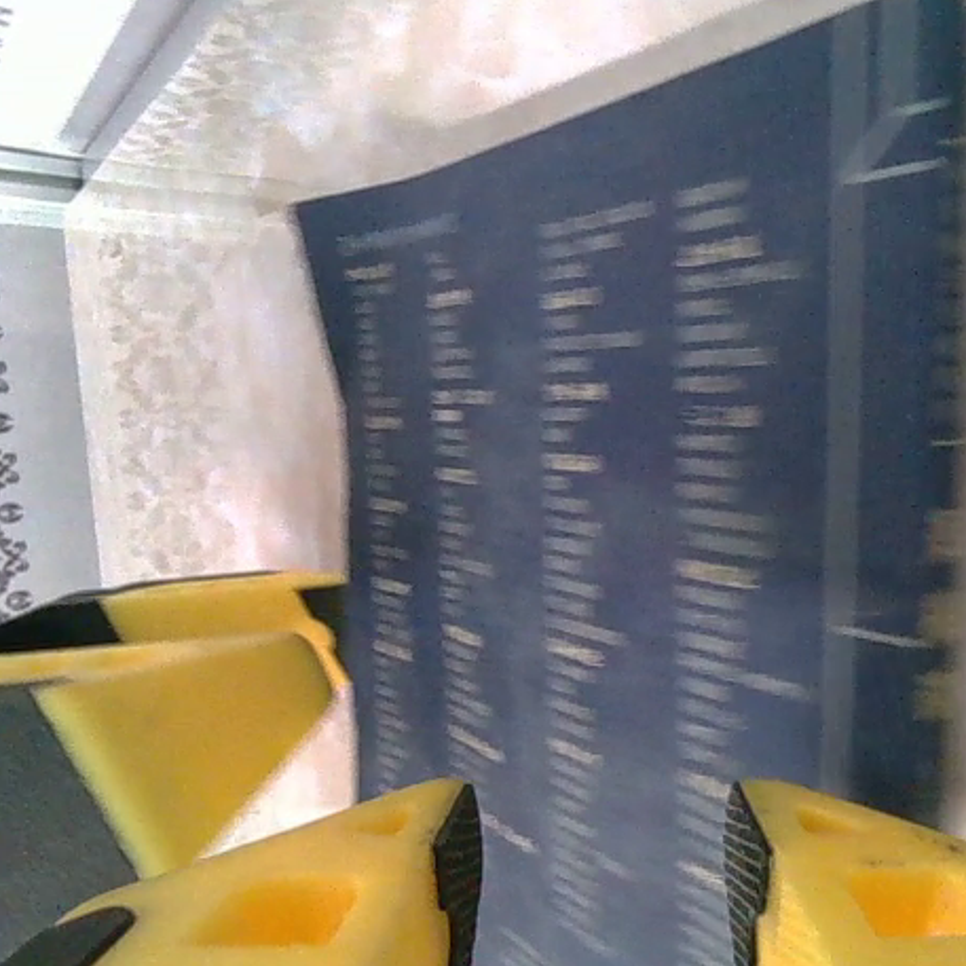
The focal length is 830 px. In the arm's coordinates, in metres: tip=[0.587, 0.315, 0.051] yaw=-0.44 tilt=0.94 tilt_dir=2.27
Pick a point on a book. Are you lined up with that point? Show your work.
Book: pixel (641, 413)
Going straight down, the gripper lands at: (775, 751)
Error right in the image ≈ -0.024 m
Error up in the image ≈ 0.046 m
Image right, in the arm's axes = (cos(yaw), sin(yaw)) = (cos(-0.44), sin(-0.44)) = (0.905, -0.426)
Image up, in the arm's axes = (-sin(yaw), cos(yaw)) = (0.426, 0.905)
Move = error right · image right + error up · image up = -0.024 · (0.905, -0.426) + 0.046 · (0.426, 0.905) = (-0.002, 0.052) m
New position = tip + move = (0.587, 0.315) + (-0.002, 0.052) = (0.585, 0.367) m
Distance to move = √((-0.002)² + 0.052²) = 0.052 m
Lined up (within 0.02 m)? 0.052 ≥ 0.02, so no
